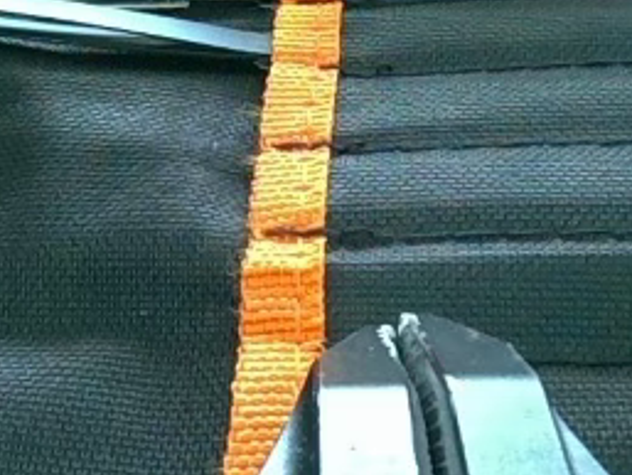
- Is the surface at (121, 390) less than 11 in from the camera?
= yes
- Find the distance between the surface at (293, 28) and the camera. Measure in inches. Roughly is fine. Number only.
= 6
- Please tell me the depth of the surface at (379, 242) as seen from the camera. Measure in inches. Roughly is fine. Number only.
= 5
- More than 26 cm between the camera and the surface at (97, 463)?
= no
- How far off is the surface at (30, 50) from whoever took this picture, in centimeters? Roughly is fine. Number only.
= 15
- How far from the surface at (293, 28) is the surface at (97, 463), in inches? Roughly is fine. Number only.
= 3
